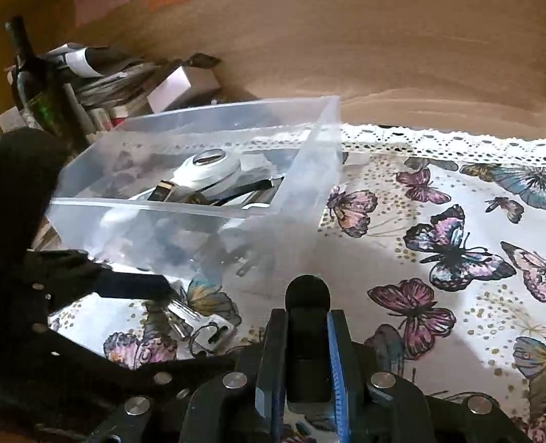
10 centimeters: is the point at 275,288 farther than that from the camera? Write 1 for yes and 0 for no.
1
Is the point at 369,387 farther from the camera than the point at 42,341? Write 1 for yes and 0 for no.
0
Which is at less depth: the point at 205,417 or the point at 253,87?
the point at 205,417
